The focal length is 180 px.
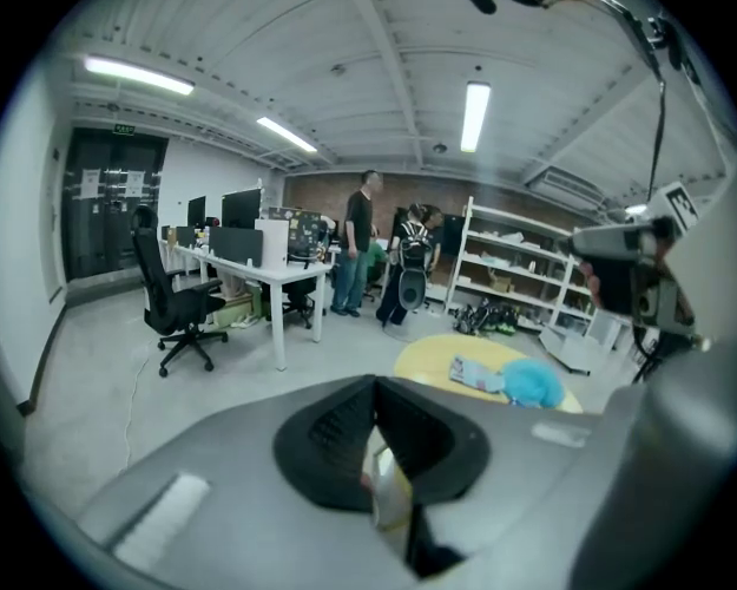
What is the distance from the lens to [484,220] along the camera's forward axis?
2.81 meters

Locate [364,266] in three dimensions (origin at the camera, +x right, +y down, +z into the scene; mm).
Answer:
(-46, -369, 2233)

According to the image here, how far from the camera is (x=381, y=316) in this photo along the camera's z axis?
2.32m

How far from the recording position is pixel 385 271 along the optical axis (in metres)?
3.23

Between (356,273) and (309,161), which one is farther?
(309,161)

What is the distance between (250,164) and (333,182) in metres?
2.05

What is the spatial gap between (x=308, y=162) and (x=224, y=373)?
449.4 centimetres

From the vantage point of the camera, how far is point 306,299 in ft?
5.81

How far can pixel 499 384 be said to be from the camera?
402 millimetres

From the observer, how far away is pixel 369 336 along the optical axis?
1.97 metres

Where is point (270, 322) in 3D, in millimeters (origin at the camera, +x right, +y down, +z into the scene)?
(-1113, 323, 1875)

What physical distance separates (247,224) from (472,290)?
3584mm

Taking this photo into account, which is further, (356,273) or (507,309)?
(507,309)

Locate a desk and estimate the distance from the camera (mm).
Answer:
[269, 277], 1006 mm

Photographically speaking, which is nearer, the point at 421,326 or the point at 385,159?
the point at 421,326

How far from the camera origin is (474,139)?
4.894ft

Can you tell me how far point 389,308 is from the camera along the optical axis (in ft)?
7.33

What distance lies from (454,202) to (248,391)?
4.03 m
